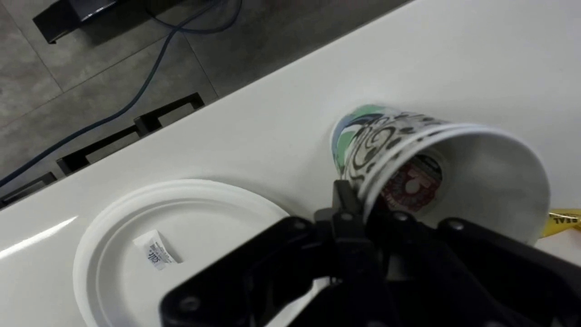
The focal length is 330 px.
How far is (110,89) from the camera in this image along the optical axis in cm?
114.7

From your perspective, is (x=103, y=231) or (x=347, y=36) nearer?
(x=347, y=36)

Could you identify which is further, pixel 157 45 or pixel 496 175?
pixel 157 45

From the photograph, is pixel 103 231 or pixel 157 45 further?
pixel 157 45

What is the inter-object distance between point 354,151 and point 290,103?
8.2cm

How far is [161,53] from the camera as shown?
3.642 ft

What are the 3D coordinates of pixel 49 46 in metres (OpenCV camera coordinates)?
(-0.804, -0.391, 1.099)

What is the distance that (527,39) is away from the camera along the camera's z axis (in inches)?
9.90

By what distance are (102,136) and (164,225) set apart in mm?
1087

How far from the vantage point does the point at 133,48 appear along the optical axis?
110.3cm

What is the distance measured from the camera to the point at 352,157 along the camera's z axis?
0.204 m

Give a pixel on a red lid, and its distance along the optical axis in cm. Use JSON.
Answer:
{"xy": [413, 181], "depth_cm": 23.0}

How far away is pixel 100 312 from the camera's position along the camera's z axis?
0.307 meters

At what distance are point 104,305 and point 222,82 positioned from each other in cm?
93.2

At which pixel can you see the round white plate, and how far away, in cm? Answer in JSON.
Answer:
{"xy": [86, 268], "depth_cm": 29.0}

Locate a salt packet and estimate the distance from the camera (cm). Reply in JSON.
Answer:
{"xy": [155, 250], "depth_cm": 30.4}

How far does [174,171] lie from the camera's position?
0.285 metres

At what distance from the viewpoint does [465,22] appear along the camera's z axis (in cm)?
24.8

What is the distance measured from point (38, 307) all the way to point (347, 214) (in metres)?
0.359

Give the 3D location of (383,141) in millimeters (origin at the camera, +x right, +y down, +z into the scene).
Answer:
(49, -13, 182)
